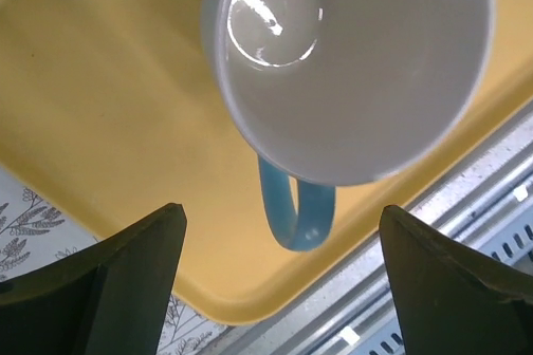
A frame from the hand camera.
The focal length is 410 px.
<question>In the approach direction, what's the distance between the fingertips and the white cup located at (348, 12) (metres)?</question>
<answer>about 0.083 m</answer>
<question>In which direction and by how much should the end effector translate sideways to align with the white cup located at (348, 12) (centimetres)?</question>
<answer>2.9 cm right</answer>
